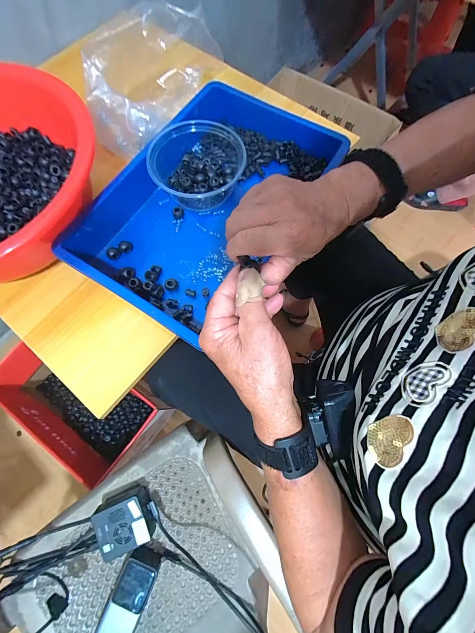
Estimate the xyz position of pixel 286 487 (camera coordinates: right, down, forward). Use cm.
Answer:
(4.0, 14.1, 22.1)

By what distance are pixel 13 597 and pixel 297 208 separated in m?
0.692

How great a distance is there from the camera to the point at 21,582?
1.384ft

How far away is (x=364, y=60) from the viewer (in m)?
1.165

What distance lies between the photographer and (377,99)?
1.290 metres

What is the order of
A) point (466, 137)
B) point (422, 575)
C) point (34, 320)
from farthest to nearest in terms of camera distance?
point (34, 320)
point (466, 137)
point (422, 575)

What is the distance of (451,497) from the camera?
13.8 centimetres

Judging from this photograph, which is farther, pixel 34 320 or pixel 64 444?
pixel 64 444

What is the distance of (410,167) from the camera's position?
250mm

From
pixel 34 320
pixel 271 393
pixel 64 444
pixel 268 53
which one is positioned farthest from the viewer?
pixel 268 53

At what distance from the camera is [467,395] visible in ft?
0.534

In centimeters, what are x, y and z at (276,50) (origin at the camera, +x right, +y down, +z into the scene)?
(16.5, -112.1, 113.8)

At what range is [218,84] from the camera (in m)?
0.424

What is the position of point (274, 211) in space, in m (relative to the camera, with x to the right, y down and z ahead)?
(0.029, -0.083, 0.213)

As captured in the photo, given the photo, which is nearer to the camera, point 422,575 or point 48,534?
point 422,575

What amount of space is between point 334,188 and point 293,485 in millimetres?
258

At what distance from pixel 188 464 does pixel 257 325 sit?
1.281 feet

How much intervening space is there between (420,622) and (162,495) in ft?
1.491

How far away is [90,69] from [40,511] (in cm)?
98.6

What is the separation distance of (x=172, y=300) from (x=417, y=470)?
1.006 ft

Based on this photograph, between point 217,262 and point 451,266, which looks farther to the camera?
point 217,262

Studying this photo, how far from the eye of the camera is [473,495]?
13.2cm

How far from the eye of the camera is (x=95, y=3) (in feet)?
1.871
